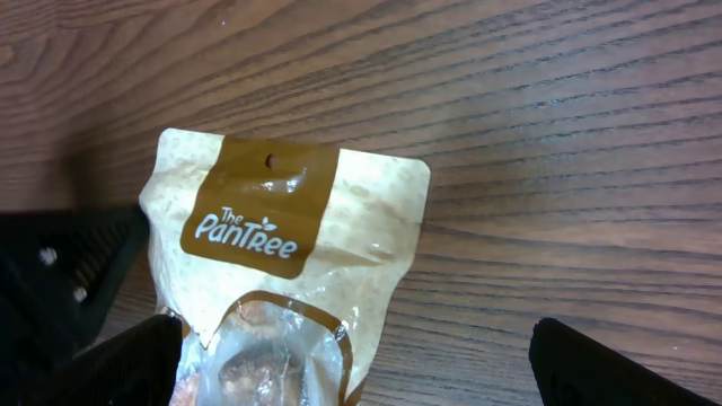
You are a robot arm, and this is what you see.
### if the hand moves 120 mm straight ahead, does it still fall short of the pouch near (x=288, y=243)
No

### Tell me if the pouch near (x=288, y=243) is further right than the fingers.
No

